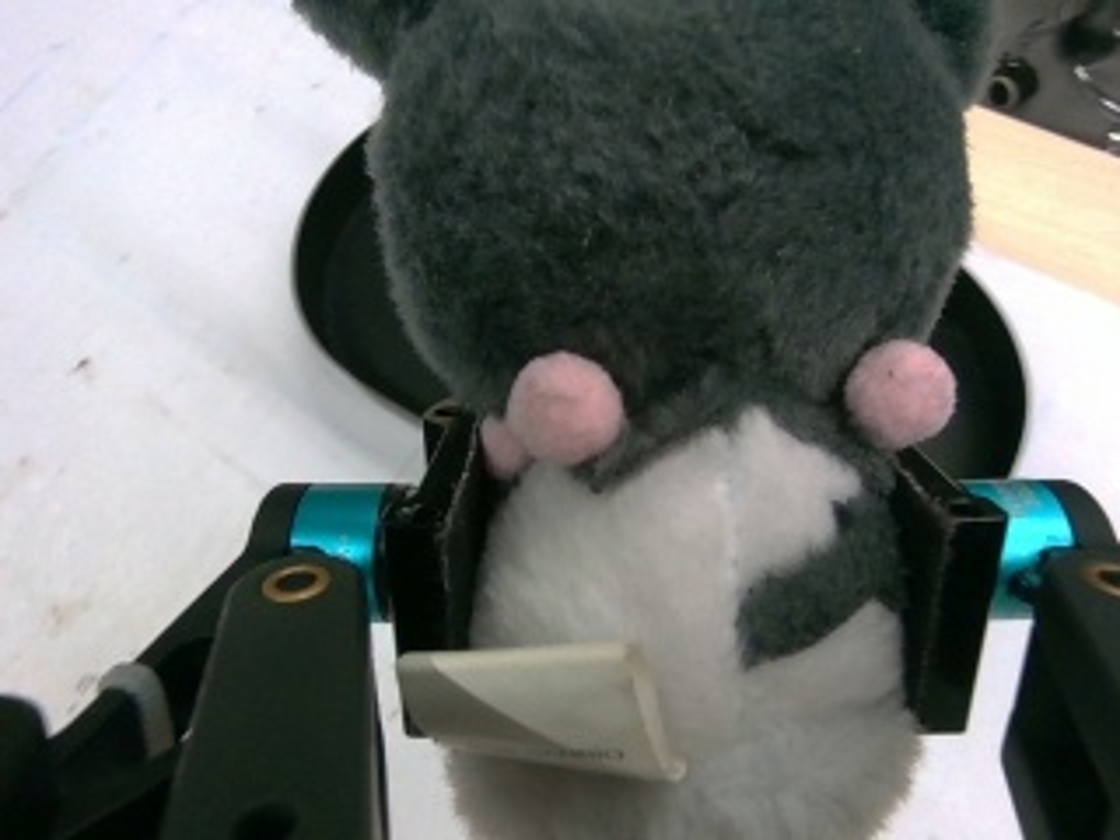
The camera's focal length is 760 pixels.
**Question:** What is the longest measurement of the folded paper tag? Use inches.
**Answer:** 1.0 inches

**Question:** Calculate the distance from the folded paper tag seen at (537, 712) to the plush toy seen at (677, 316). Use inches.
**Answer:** 1.6 inches

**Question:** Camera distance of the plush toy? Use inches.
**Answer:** 2.8 inches

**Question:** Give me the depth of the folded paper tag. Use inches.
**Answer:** 2.8 inches

